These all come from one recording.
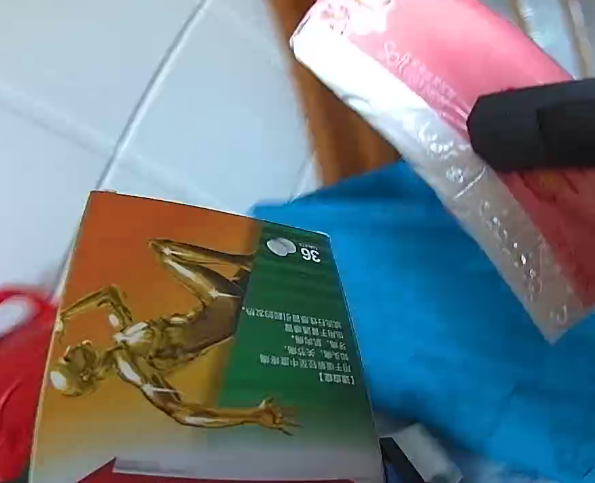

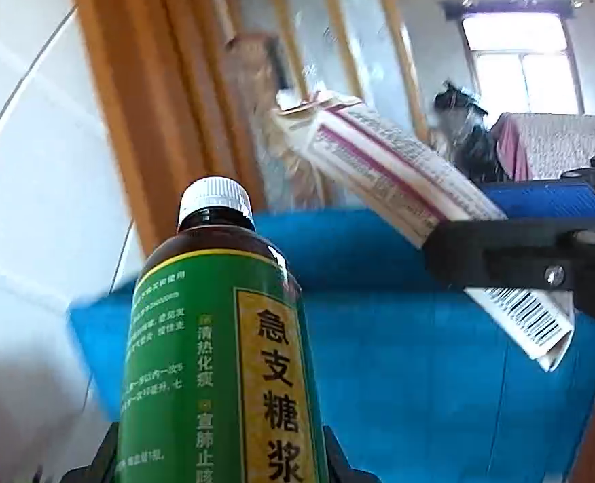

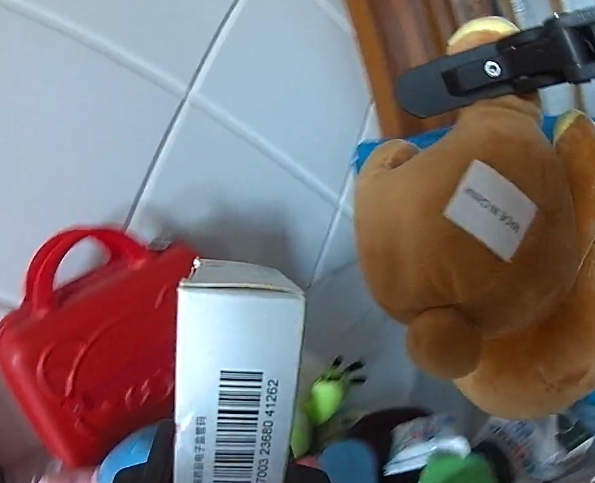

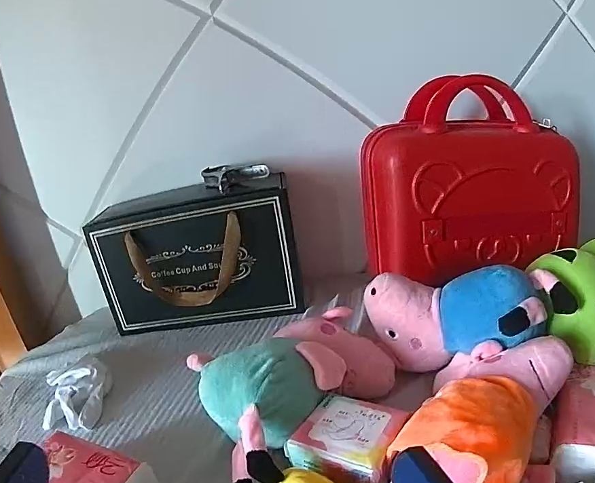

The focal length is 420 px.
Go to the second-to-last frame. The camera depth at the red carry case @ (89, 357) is 41.1 cm.
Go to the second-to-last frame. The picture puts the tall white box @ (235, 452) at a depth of 7.4 cm.
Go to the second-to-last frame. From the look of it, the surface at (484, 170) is 12.4 cm from the camera.
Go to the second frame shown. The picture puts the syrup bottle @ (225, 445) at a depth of 7.3 cm.
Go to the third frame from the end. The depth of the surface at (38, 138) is 73.9 cm.
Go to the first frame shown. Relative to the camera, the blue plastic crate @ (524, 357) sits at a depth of 32.2 cm.
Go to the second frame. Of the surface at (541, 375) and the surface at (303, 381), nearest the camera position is the surface at (303, 381).
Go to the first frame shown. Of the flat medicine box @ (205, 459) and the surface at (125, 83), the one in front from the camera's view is the flat medicine box @ (205, 459).
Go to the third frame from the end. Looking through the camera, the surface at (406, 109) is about 155.9 cm away.
